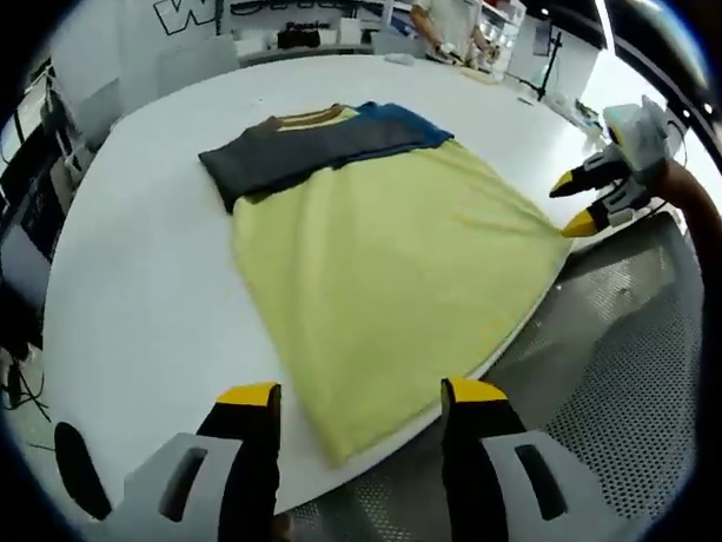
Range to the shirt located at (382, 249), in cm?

21.0 centimeters

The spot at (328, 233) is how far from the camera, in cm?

21.2 centimeters

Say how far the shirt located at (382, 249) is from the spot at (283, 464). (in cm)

18.0 centimeters

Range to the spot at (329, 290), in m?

0.183 meters

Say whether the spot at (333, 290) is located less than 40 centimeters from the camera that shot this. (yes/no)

yes

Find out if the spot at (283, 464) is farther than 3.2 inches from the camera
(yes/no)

yes

